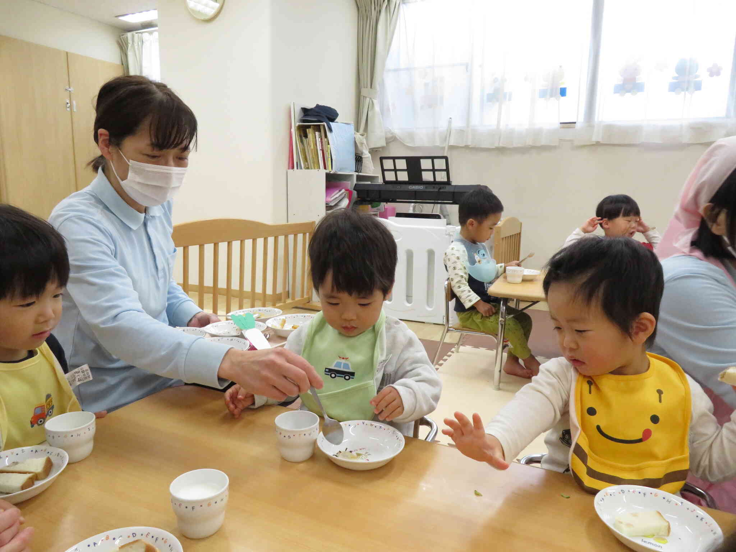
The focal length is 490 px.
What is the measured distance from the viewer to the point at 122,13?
5012 mm

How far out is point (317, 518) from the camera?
2.16 ft

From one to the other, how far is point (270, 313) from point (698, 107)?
355 centimetres

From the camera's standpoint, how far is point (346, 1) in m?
4.43

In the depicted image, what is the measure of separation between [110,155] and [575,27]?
378 cm

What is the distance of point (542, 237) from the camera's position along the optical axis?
4211 millimetres

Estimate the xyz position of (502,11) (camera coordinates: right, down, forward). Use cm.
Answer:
(109, -215, 397)

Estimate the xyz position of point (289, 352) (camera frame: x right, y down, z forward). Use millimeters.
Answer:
(-132, 130, 827)

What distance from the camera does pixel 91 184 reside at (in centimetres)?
121

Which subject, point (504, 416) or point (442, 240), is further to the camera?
point (442, 240)

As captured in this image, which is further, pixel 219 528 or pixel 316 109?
pixel 316 109

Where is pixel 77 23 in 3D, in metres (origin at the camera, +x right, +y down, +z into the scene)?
(-3.04, -2.64, 5.11)

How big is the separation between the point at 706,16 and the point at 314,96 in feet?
9.72

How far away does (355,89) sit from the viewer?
4730 mm

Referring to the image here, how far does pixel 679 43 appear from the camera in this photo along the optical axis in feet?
11.5

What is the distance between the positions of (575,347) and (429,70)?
13.0ft

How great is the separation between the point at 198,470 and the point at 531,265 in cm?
398

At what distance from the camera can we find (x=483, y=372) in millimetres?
2977

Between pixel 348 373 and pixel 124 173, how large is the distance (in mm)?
741

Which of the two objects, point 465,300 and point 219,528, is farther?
point 465,300

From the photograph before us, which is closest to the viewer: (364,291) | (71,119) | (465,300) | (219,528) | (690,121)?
(219,528)

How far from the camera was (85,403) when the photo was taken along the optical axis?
116cm

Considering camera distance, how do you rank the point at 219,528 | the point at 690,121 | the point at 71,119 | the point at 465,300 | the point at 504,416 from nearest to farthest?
1. the point at 219,528
2. the point at 504,416
3. the point at 465,300
4. the point at 690,121
5. the point at 71,119
